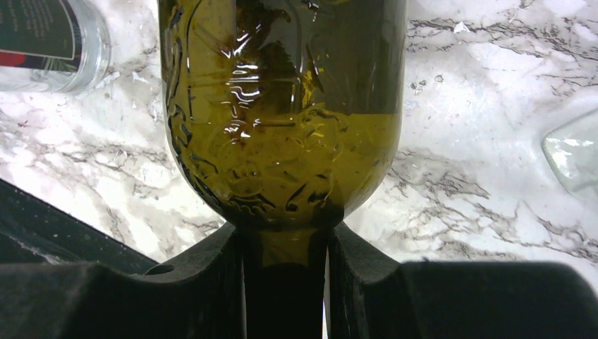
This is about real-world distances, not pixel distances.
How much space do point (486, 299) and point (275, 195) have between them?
6.7 centimetres

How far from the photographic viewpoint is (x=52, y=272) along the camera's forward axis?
0.03 m

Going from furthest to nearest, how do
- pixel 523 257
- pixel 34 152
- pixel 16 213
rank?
1. pixel 16 213
2. pixel 34 152
3. pixel 523 257

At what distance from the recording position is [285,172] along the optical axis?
9.1 centimetres

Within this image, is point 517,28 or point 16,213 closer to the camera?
point 517,28

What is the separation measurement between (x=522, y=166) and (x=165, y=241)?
0.33m

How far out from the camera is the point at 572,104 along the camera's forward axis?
0.22 meters

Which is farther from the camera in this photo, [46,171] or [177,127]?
[46,171]

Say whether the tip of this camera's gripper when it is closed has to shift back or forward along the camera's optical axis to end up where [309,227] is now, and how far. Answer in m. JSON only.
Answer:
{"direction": "back", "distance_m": 0.047}

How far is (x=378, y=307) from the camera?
0.05 metres

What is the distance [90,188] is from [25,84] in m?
0.12

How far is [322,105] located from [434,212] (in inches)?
8.02

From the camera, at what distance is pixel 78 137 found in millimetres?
313

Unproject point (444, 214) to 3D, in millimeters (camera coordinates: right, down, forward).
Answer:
(119, 35, 252)

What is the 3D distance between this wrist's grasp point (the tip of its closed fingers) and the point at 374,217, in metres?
0.14

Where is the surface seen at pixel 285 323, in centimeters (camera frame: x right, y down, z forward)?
(-0.6, 5.7, 11.4)

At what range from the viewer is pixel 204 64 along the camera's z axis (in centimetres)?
8.6

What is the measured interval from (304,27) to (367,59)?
0.068 ft

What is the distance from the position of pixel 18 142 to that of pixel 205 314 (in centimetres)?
39.4

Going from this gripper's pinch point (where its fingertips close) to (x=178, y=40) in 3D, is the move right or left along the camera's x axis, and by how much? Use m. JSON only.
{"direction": "left", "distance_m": 0.030}

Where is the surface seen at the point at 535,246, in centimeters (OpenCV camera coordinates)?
(18.8, 6.0, 24.3)

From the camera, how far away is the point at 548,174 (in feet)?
0.75

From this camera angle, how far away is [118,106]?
0.29m

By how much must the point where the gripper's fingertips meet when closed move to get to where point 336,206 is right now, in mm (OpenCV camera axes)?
(17, -7, -49)

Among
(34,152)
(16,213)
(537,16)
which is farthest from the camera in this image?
(16,213)

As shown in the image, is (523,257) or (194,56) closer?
(194,56)

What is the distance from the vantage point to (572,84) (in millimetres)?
214
